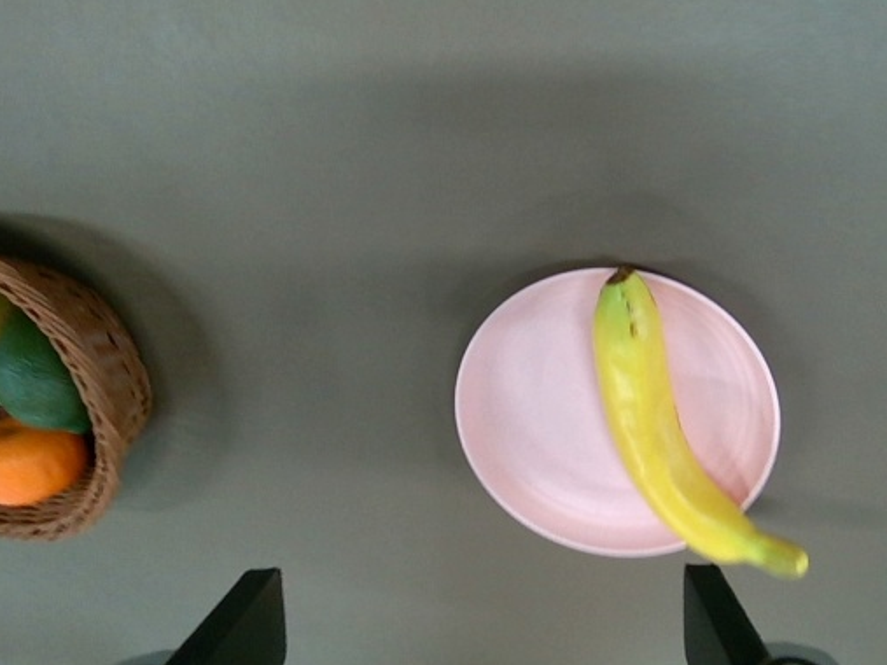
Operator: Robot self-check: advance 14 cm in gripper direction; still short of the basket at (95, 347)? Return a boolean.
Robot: true
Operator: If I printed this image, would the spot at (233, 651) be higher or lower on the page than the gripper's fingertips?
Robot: lower
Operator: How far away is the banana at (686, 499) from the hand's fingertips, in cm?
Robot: ~25.4 cm
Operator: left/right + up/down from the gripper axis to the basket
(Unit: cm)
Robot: 27.8 cm to the left / 1.6 cm up
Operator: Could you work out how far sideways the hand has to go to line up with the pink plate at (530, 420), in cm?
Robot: 1.4 cm to the right
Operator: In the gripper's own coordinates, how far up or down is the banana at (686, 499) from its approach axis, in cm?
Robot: 6.4 cm down
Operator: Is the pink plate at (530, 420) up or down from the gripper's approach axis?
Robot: down
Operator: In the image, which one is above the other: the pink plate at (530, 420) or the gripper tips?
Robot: the pink plate at (530, 420)
